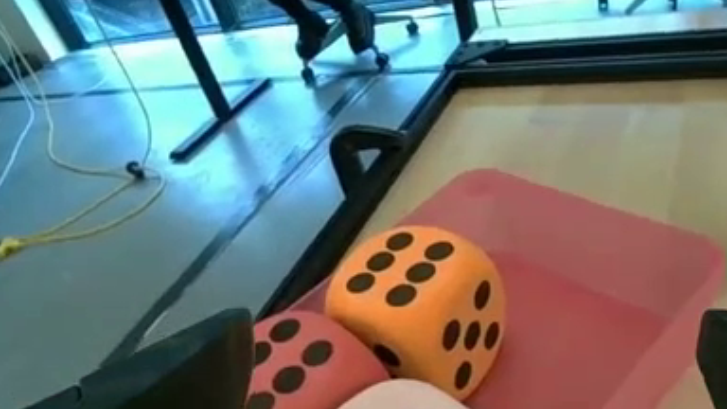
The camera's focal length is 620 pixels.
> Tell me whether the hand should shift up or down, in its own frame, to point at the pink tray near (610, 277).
Move the gripper down.
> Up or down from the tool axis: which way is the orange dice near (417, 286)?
Shift down.
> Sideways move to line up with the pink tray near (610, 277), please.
My estimate is 12.0 cm to the right.
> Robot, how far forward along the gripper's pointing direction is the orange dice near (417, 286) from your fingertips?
About 20.0 cm along the axis.
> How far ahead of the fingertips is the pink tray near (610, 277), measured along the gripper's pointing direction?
27.4 cm more.
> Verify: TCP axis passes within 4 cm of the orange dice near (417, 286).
no
